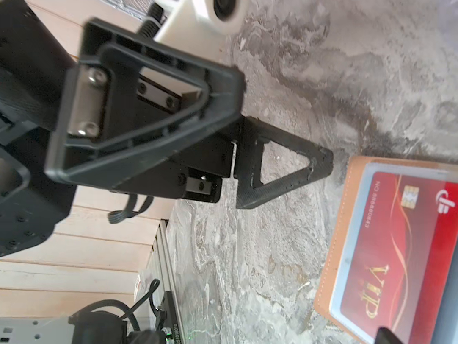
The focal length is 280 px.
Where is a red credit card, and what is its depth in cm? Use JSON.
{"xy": [414, 209], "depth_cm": 15.3}
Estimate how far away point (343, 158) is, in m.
0.219
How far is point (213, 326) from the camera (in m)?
0.347
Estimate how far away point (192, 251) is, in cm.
45.9
